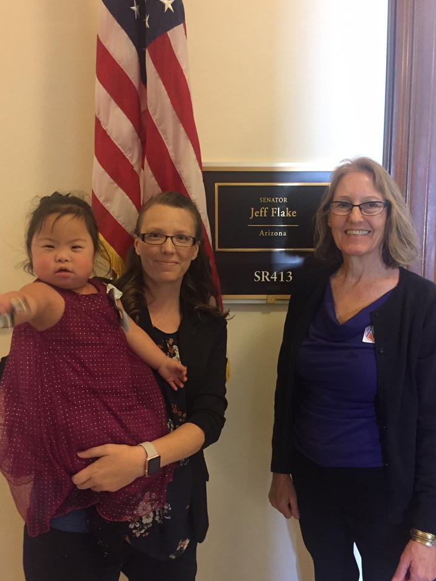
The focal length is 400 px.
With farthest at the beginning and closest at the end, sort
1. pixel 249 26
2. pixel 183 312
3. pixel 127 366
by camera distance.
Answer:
pixel 249 26 > pixel 183 312 > pixel 127 366

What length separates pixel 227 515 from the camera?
1613 mm

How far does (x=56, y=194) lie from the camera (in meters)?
0.95

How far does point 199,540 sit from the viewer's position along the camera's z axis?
3.44 feet

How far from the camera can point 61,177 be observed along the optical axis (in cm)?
151

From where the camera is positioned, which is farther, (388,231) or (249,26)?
(249,26)

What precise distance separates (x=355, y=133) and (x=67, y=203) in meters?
1.11

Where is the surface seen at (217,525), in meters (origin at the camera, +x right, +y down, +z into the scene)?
(0.00, 0.96, 1.61)

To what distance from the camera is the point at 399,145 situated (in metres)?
1.46

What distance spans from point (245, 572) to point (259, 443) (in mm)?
548

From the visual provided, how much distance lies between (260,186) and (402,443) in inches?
38.0

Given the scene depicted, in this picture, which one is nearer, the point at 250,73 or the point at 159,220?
the point at 159,220

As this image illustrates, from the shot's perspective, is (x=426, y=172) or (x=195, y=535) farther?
(x=426, y=172)

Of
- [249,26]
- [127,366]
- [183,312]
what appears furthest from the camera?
[249,26]

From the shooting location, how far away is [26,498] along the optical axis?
86 centimetres

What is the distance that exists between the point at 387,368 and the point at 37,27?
1.64m

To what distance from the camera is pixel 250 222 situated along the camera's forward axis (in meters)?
1.51

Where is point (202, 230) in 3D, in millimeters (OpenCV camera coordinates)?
(-48, -180, 1197)

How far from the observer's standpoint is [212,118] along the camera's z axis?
150cm

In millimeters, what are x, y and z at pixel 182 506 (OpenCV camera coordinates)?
(-88, 541, 989)

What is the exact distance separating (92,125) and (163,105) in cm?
39

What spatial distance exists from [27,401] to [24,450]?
0.10 metres

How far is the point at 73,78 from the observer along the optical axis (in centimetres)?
148
